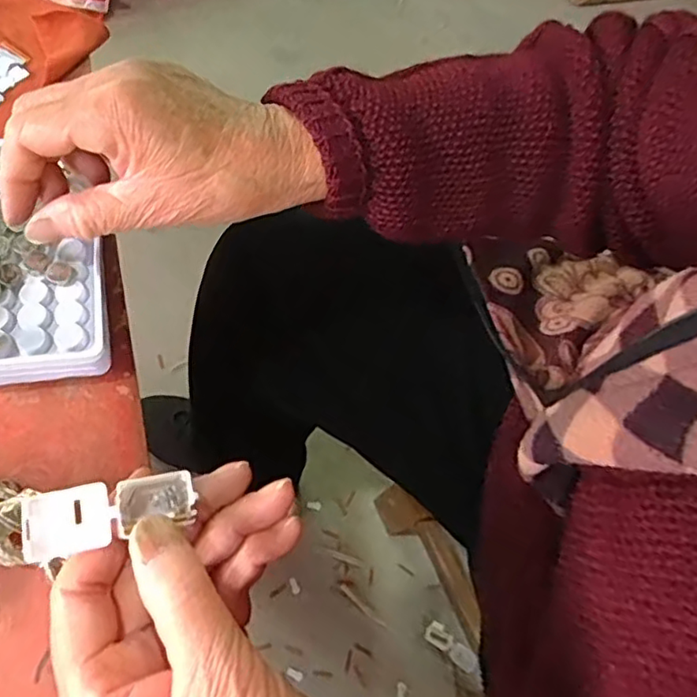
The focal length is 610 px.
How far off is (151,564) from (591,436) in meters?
0.152

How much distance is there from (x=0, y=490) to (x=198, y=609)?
0.113 metres

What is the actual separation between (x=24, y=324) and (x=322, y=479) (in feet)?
1.955

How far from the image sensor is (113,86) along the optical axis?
0.219 m

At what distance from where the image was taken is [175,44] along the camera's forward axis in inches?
45.01

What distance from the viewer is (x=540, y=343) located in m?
0.393

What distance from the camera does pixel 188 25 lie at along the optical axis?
112.4cm

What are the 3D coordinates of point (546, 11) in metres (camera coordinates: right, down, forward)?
(0.433, -0.754, 1.347)

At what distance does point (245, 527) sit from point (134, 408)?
8.5 cm

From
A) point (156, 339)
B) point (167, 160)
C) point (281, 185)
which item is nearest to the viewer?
point (167, 160)

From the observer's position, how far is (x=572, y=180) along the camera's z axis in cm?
30.8

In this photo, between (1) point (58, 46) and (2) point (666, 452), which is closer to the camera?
(2) point (666, 452)

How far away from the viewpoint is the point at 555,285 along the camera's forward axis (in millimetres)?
425

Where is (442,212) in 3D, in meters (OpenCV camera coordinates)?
(0.044, -0.068, 0.300)

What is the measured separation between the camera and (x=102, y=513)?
20.2 centimetres

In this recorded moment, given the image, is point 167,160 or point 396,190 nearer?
point 167,160

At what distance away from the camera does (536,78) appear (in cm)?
29.5

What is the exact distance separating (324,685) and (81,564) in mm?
619

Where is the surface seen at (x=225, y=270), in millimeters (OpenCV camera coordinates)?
(-96, -61, 452)

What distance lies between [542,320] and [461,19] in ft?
3.439

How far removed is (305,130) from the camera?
261 millimetres

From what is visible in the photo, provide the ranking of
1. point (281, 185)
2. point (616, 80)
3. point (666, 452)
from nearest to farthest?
point (666, 452) → point (281, 185) → point (616, 80)

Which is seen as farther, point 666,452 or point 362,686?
point 362,686
